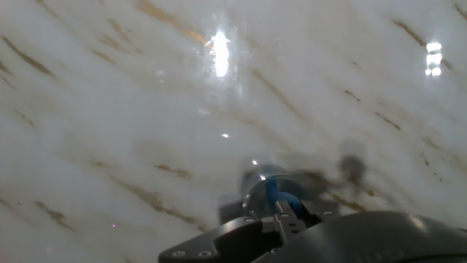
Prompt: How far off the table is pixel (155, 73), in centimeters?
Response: 0.0

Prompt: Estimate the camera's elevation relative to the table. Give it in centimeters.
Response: 39.0

